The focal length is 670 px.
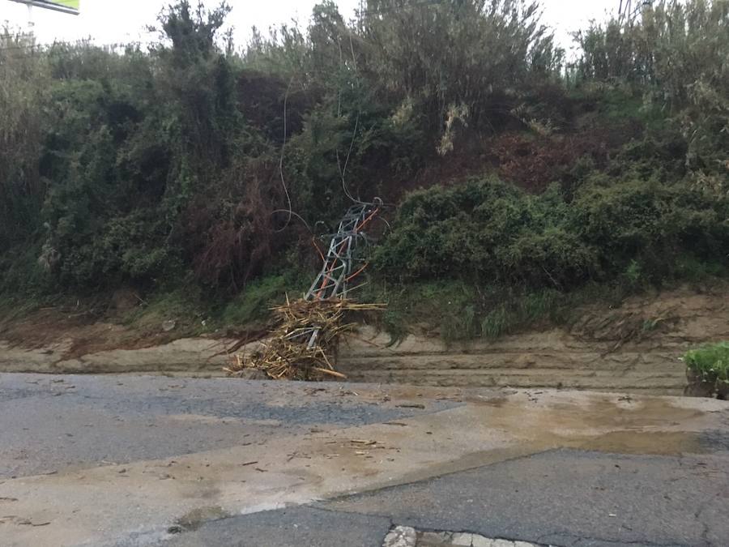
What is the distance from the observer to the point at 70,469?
5863mm

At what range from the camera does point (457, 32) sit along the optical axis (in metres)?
16.0

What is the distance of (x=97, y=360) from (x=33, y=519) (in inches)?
416

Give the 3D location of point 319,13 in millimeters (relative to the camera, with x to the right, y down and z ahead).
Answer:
(-1247, -7213, 18703)

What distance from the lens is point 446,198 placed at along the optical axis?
13.8 m

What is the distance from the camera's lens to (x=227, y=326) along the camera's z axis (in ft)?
47.4

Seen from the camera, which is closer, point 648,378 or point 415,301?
point 648,378

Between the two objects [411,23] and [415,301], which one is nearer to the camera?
[415,301]

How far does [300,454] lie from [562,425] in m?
2.68

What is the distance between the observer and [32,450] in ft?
21.2

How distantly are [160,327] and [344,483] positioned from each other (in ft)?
35.2

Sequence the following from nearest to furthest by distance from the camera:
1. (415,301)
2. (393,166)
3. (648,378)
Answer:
(648,378) < (415,301) < (393,166)

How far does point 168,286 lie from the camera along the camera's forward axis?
16172 mm

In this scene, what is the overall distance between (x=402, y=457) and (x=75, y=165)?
48.2 feet

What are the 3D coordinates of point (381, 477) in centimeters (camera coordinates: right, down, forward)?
(13, 160, 529)

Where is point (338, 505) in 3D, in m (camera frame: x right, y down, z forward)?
(-0.19, 1.63, 4.75)

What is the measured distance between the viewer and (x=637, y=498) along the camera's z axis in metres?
4.64

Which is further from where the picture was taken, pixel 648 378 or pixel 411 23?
pixel 411 23

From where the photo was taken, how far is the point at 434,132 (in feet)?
53.7

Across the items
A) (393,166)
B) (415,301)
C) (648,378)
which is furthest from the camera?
(393,166)

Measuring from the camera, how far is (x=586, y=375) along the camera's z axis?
442 inches

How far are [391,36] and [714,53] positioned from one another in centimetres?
719

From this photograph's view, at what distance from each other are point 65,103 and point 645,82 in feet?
50.6
